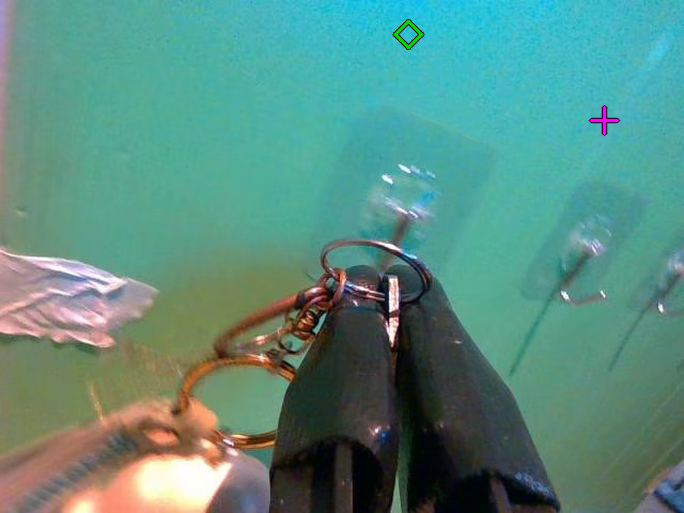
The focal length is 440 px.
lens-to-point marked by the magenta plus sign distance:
6.5 inches.
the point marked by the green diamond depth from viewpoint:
4.8 inches.
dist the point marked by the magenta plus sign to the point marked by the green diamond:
3.7 inches.
